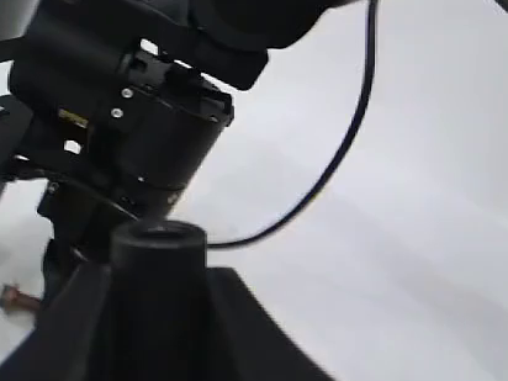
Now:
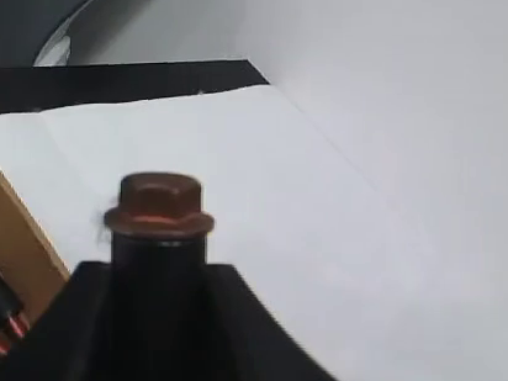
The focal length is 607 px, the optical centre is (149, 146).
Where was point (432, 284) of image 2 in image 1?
[288, 138]
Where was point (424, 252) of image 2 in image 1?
[283, 120]
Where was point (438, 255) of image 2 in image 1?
[297, 120]
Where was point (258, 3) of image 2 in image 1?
out of view
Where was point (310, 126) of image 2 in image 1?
hidden
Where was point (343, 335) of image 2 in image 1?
[196, 178]
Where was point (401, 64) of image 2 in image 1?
out of view
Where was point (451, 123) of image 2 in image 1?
hidden
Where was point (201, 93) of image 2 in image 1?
hidden
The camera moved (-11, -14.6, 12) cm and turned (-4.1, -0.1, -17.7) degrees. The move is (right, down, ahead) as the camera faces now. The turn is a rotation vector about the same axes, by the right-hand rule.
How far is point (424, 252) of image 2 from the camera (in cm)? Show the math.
Match in image 1: (283, 120)
Lens distortion: small
Without the rotation = (283, 120) rotated by (4.1, 0.1, 17.7) degrees = (293, 119)
Disparity in y = 119 - 252 = -133 px
Pixels from centre = 119 - 146 = -27 px
Depth = (focal length * move down - pixels from centre * move ahead) / disparity = (607 * (-14.6) - (-27) * 12) / (-133) = (-8862.2 - (-324)) / (-133) = -8538.2 / (-133) = 64.2 cm
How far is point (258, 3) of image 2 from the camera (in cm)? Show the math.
Match in image 1: out of view, so can't triangulate
Estimated depth: about 77.0 cm
